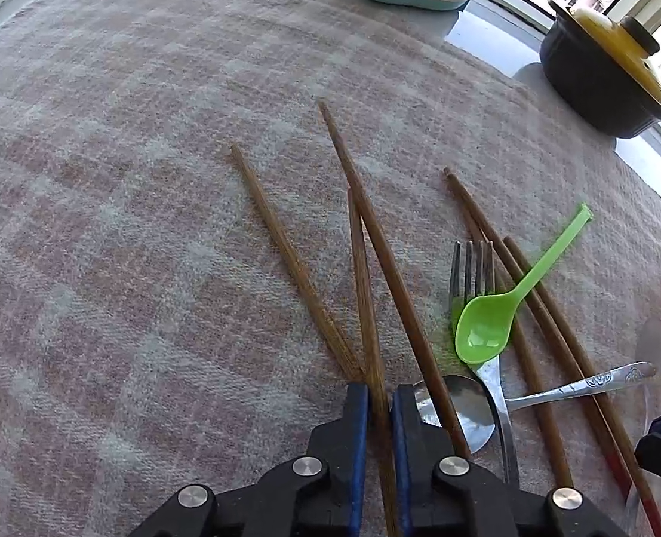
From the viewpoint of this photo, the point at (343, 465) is 0.075 meters away.
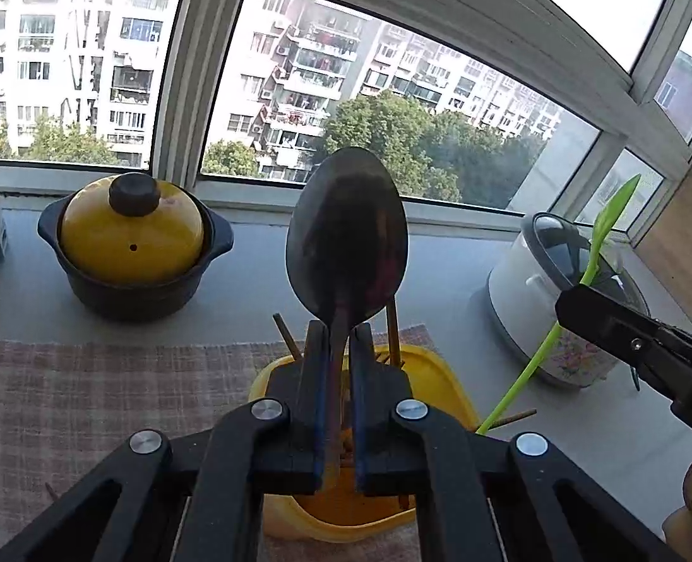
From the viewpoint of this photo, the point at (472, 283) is 0.626 meters away.
